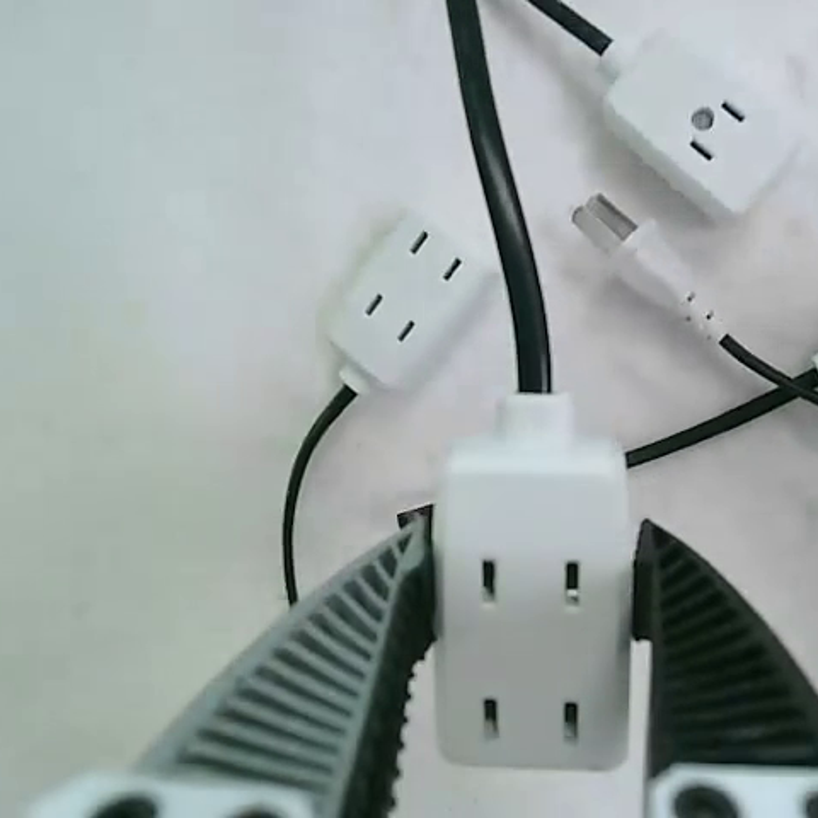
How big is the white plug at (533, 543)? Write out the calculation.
Physical size ≈ 5.8 cm
Opposite edges: (533, 396), (533, 767)
Size in pixels = 767 - 396 = 371 px
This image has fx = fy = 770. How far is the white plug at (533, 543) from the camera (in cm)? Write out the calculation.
Depth = focal length × physical size / size in pixels = 770 × 5.8 / 371 = 12.0 cm
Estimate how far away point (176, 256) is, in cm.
24.9
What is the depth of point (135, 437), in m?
0.255
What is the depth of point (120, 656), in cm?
26.0
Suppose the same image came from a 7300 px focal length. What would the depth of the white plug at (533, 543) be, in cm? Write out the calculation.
Depth = focal length × physical size / size in pixels = 7300 × 5.8 / 371 = 114.1 cm
